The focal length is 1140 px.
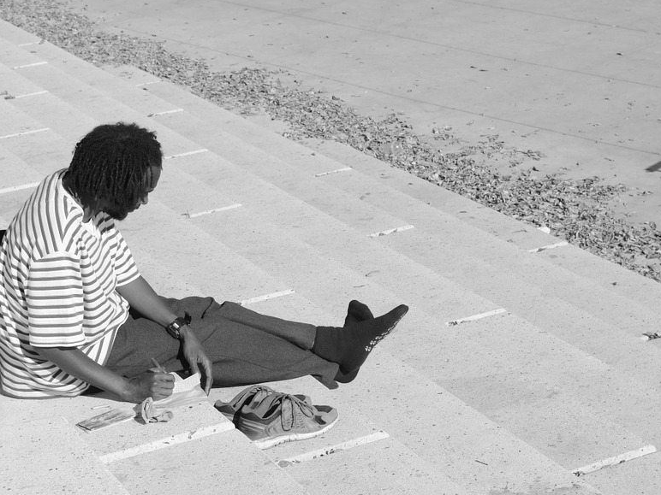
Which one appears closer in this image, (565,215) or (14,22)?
(565,215)

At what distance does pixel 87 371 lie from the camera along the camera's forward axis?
3753 millimetres

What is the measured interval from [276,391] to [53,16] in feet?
33.0

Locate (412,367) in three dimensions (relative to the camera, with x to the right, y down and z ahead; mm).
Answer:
(339, 497, 4704)

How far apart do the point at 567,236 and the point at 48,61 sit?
5.50m

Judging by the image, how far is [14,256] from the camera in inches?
148

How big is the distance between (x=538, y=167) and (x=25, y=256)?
5.58m

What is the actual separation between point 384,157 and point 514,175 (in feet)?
3.59

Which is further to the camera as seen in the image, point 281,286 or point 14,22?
point 14,22

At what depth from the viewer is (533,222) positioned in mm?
7714

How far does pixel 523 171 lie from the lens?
28.1 ft

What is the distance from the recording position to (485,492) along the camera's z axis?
368 cm

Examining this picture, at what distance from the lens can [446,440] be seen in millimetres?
3965

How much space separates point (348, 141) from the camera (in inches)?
368

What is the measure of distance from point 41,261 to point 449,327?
214cm

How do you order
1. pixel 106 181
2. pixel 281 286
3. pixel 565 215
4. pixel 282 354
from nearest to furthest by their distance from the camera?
pixel 106 181 < pixel 282 354 < pixel 281 286 < pixel 565 215

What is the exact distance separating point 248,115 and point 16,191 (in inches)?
159

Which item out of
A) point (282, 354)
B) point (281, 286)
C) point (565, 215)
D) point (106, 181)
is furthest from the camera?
point (565, 215)

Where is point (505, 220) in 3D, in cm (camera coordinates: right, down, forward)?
(119, -19, 768)

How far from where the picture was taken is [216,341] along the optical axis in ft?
13.8

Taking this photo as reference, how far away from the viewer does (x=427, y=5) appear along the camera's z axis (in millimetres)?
13016

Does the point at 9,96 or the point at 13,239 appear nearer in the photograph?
the point at 13,239

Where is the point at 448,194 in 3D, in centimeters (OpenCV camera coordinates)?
(86, -39, 822)
